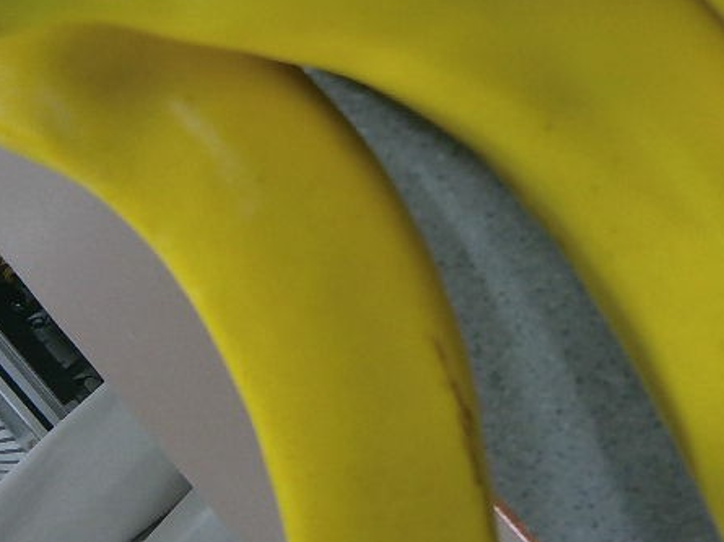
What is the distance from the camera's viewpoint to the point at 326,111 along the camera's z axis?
11.1cm

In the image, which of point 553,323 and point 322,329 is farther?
point 553,323

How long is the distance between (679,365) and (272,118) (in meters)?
0.069

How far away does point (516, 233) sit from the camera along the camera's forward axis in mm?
148

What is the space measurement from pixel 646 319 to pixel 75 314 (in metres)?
0.407

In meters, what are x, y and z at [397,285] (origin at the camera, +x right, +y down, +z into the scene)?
(0.005, 0.002, 0.108)

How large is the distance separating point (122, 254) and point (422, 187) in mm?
248

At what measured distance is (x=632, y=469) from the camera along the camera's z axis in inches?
6.11

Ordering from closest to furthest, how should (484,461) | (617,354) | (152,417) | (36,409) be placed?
(484,461)
(617,354)
(152,417)
(36,409)

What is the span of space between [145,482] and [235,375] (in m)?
0.977

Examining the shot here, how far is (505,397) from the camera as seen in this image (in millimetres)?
162

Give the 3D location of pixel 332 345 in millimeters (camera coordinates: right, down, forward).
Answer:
(-4, 11, 106)

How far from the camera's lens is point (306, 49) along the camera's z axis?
10.0 cm

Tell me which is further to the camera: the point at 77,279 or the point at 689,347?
the point at 77,279

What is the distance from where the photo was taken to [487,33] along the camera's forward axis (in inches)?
3.67

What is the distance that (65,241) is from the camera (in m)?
0.397

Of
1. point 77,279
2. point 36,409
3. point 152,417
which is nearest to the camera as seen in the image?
point 77,279

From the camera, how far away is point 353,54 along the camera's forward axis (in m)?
0.100

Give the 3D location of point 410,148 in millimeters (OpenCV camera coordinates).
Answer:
(10, -24, 149)

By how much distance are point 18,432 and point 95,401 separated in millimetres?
122

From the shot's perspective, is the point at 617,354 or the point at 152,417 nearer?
the point at 617,354

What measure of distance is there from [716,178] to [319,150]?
52 millimetres

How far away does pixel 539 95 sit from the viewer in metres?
0.098
